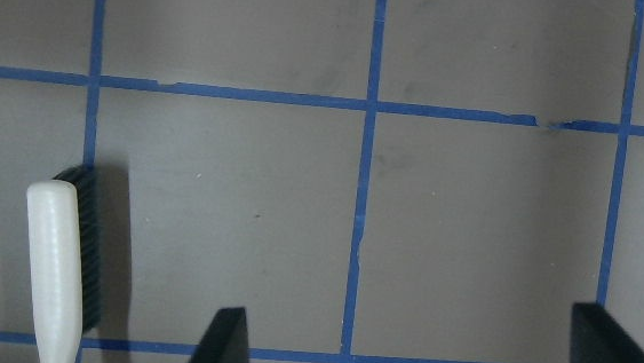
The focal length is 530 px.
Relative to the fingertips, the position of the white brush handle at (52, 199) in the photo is higher.
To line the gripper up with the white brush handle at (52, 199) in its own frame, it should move 0.261 metres left and 0.023 metres down.
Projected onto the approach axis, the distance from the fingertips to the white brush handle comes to 0.253 metres.
